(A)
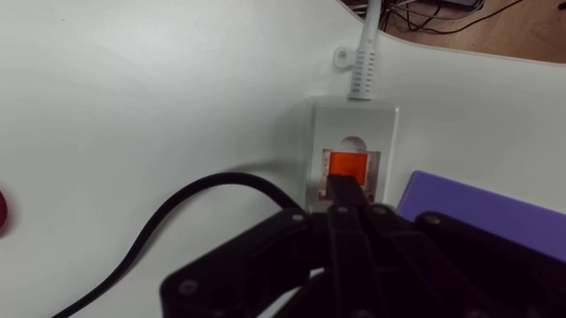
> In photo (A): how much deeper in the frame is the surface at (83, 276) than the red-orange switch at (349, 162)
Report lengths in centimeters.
~6.9 centimeters
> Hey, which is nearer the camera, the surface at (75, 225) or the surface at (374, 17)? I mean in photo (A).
the surface at (374, 17)
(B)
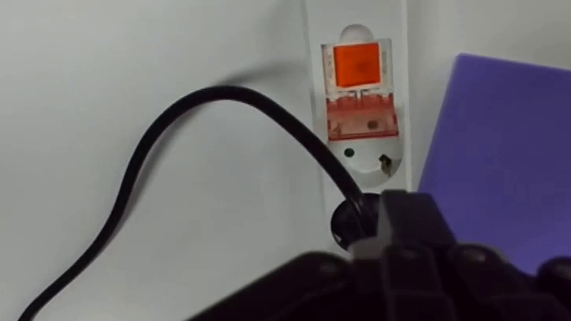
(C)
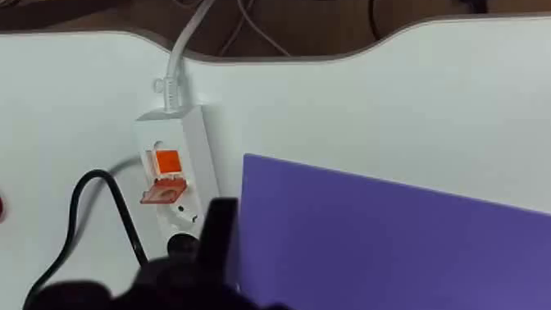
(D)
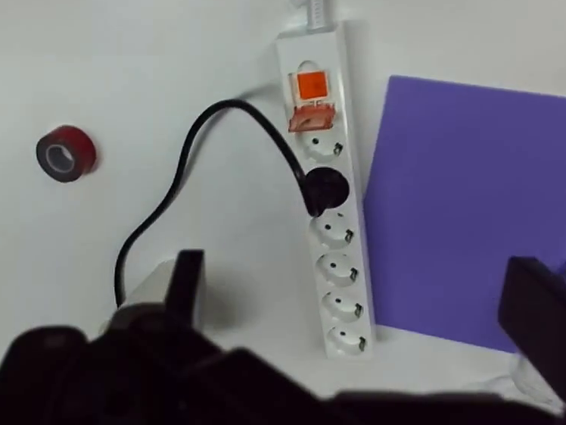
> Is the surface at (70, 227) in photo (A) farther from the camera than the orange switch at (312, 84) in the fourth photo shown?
no
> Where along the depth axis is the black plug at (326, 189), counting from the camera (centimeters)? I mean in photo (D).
~47.9 centimeters
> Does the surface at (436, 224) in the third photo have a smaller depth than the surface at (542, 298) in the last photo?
no
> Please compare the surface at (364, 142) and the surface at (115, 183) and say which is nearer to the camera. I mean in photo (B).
the surface at (364, 142)
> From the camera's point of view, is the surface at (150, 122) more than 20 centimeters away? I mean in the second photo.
yes
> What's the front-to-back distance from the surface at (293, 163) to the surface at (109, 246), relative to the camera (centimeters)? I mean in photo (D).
~12.9 centimeters
